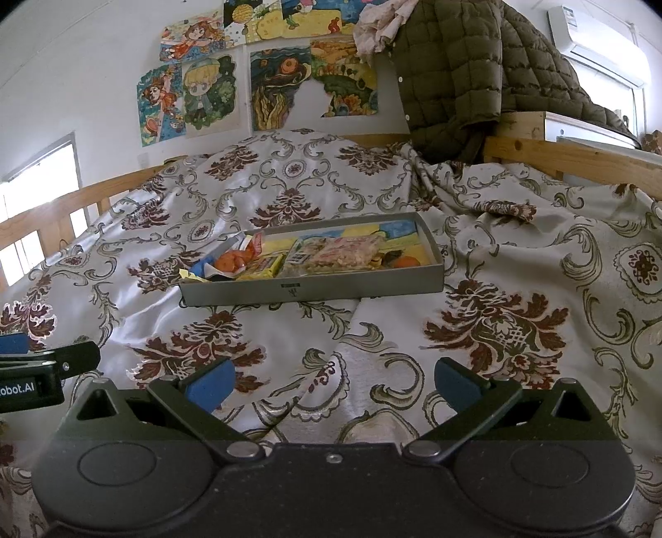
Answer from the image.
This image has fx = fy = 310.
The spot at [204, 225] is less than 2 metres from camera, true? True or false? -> true
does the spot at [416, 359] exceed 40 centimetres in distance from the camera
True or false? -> false
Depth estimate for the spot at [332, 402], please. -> Approximately 0.227 metres.
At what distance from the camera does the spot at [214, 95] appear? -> 1.078 metres or so.
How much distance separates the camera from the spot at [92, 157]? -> The depth is 1.138 metres.
